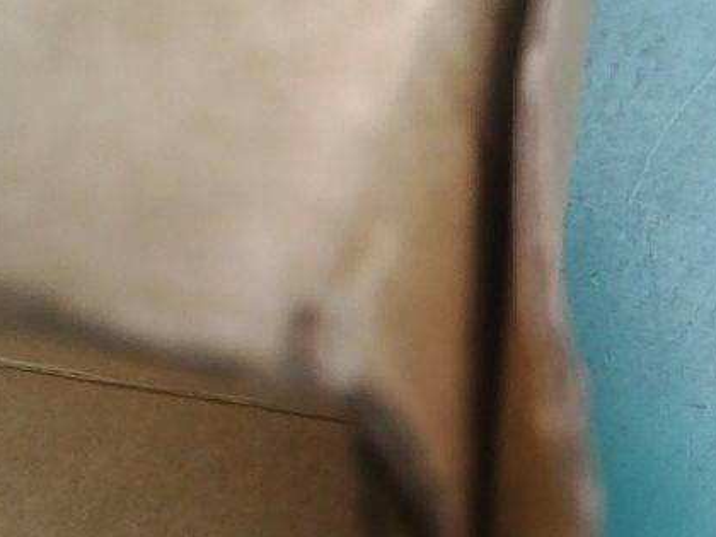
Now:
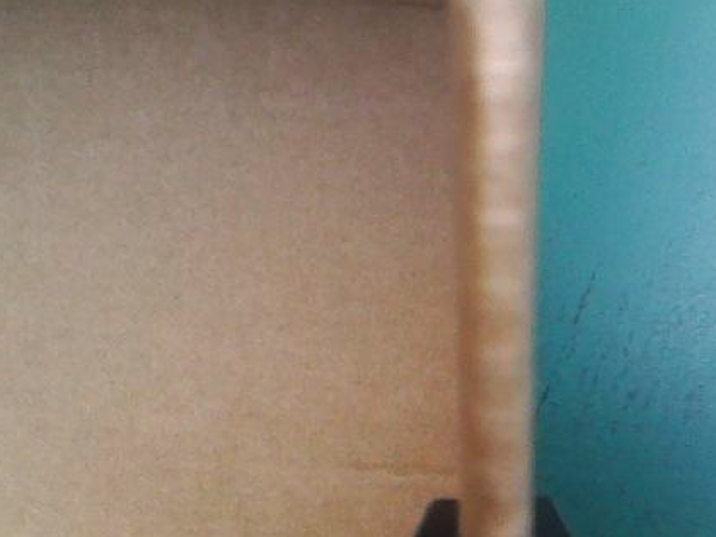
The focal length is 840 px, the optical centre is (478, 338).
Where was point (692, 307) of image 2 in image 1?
out of view
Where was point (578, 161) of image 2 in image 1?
out of view
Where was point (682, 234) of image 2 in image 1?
out of view
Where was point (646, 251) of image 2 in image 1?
out of view
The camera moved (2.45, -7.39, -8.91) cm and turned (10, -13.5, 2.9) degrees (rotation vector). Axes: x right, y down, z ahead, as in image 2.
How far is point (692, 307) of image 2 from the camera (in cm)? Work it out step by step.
Match in image 1: out of view, so can't triangulate
Depth ≈ 35.3 cm
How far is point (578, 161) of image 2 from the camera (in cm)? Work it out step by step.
Match in image 1: out of view, so can't triangulate
Depth ≈ 38.8 cm
